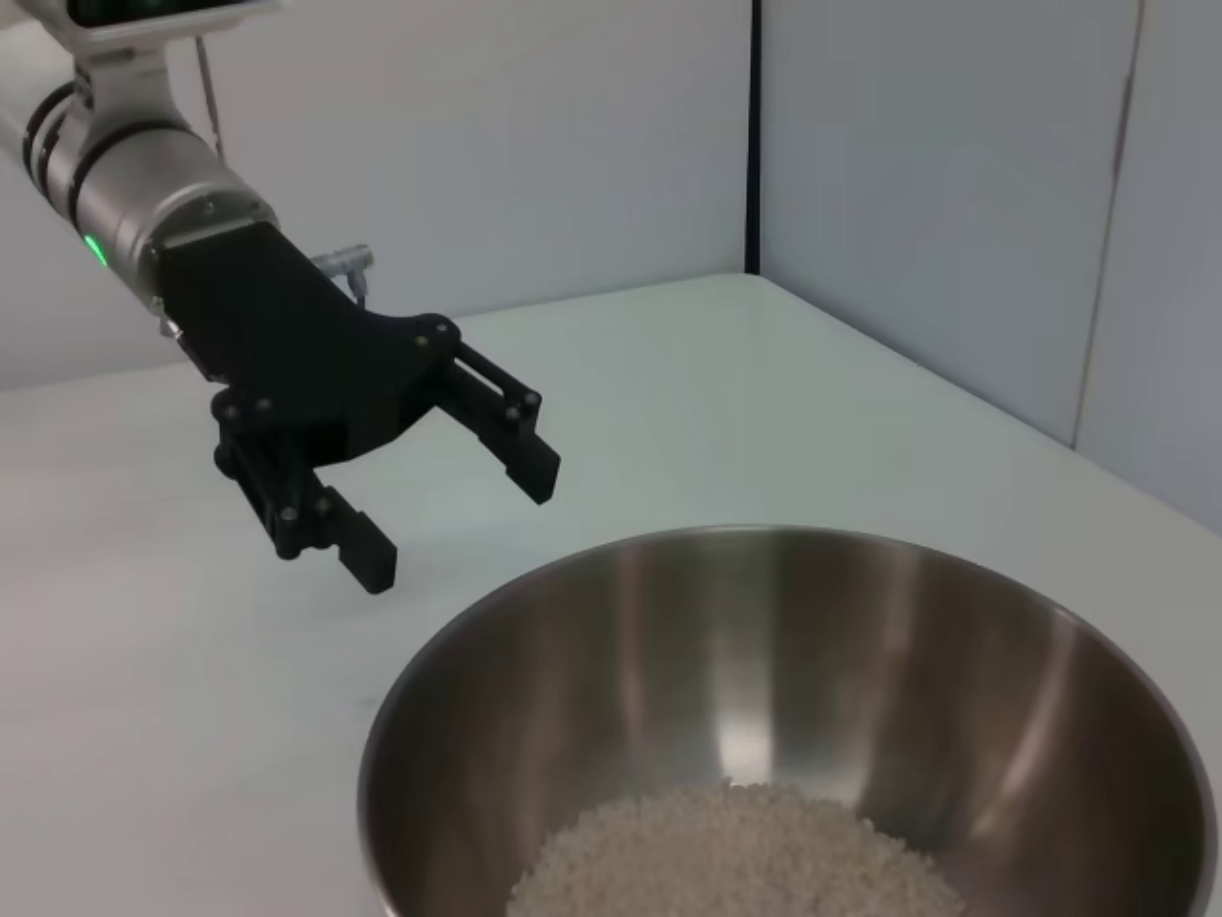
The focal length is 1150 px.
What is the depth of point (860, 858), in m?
0.376
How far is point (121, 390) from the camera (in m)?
0.773
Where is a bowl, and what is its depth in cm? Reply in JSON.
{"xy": [764, 631], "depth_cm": 41.6}
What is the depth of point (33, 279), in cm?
76.8
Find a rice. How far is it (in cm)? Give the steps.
Location: (736, 851)
Edge pixels: (541, 852), (917, 852)
Size in pixels = 917 - 541 = 376 px
Actual size ≈ 12.2 cm
Distance = focal length × actual size / size in pixels = 1150 × 12.2 / 376 = 37.3 cm
